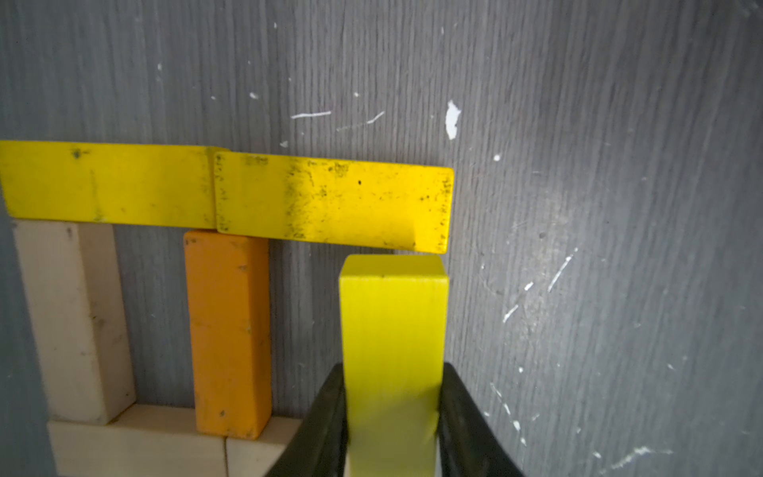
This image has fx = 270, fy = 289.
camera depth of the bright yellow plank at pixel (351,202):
3.8 in
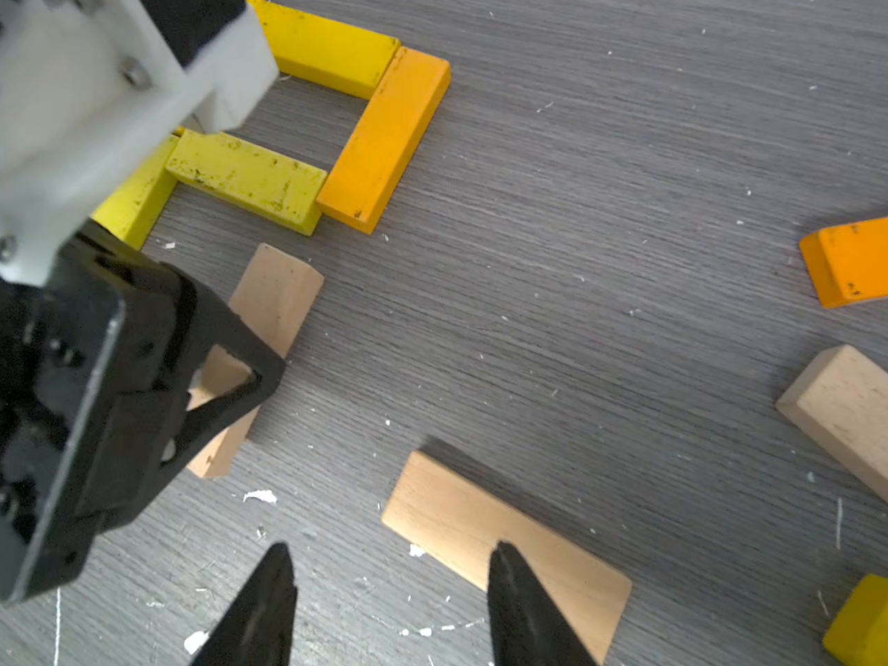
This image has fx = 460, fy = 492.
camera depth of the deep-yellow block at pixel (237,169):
9.6 in
